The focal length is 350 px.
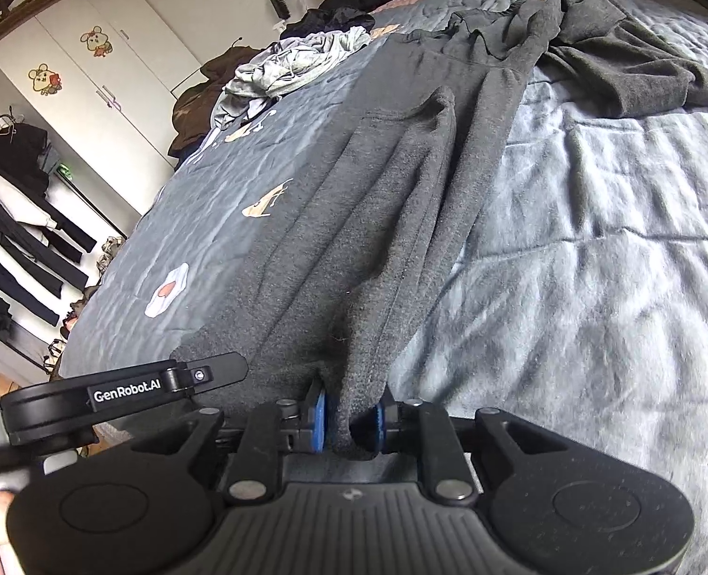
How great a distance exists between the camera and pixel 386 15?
0.840m

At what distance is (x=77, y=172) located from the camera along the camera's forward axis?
58.35 inches

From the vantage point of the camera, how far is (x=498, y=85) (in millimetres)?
251

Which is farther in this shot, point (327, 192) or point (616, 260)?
point (327, 192)

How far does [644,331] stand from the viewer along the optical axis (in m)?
0.107

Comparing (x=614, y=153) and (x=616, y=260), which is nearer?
(x=616, y=260)

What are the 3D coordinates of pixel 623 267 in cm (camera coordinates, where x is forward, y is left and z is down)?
(13.0, -12.7, -1.1)

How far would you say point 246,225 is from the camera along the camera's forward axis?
1.118ft

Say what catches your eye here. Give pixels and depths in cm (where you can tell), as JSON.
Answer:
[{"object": "sweater", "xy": [637, 66]}, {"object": "white wardrobe", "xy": [94, 80], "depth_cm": 134.7}]

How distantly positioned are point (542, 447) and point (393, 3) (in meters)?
1.393

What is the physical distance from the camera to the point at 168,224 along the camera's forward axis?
50.0 centimetres

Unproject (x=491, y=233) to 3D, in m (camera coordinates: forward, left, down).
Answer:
(0.181, -0.075, -0.030)

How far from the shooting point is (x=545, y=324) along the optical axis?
13.5 centimetres

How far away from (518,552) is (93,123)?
2.227 meters

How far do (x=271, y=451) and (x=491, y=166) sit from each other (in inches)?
7.53

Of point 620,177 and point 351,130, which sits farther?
point 351,130

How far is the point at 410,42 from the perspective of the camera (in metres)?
0.463

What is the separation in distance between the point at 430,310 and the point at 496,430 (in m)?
0.096
